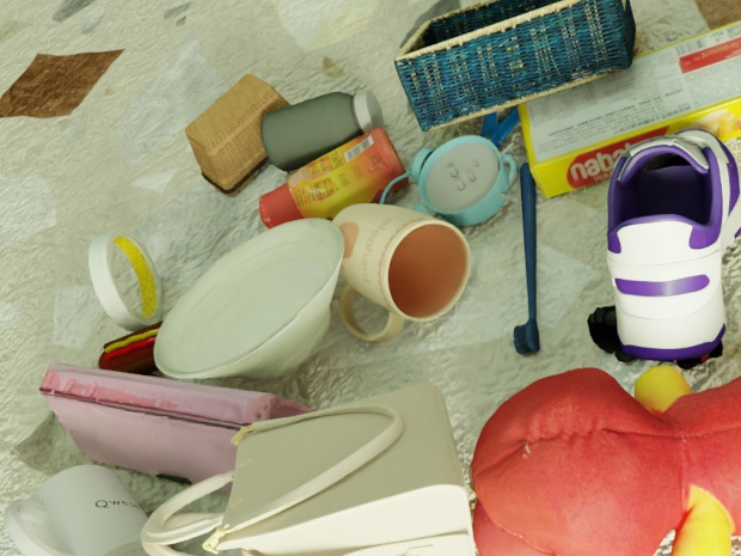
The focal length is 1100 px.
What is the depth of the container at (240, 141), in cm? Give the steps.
Edge pixels: (200, 172), (279, 93)
Actual span ≈ 11.0 cm
Apparent span = √((279 - 200)² + (172 - 93)²) = 112 px
Distance from the camera = focal length × actual span / apparent span = 1100 × 11.0 / 112 = 108.0 cm
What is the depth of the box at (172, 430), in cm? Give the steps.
Edge pixels: (44, 374), (307, 411)
Actual span ≈ 20.6 cm
Apparent span = √((307 - 44)² + (411 - 374)²) = 266 px
Distance from the camera = focal length × actual span / apparent span = 1100 × 20.6 / 266 = 85.2 cm
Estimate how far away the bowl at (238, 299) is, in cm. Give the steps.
Edge pixels: (161, 372), (340, 229)
Actual span ≈ 18.1 cm
Apparent span = √((340 - 161)² + (372 - 229)²) = 229 px
Distance from the camera = focal length × actual span / apparent span = 1100 × 18.1 / 229 = 86.9 cm
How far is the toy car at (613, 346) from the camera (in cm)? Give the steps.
Edge pixels: (587, 322), (721, 354)
Actual span ≈ 9.5 cm
Apparent span = √((721 - 587)² + (354 - 322)²) = 138 px
Distance from the camera = focal length × actual span / apparent span = 1100 × 9.5 / 138 = 75.7 cm
